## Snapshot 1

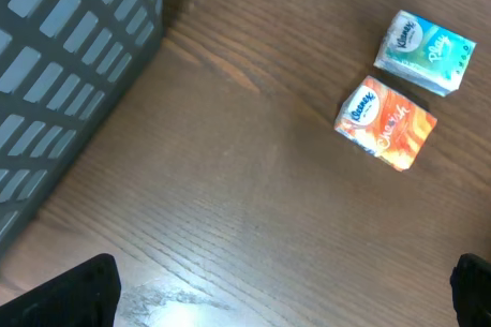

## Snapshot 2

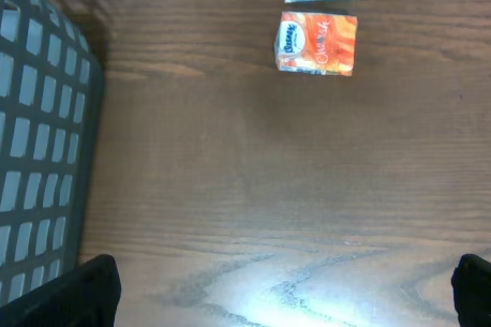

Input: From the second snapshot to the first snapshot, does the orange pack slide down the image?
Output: yes
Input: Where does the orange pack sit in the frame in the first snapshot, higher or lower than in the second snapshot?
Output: lower
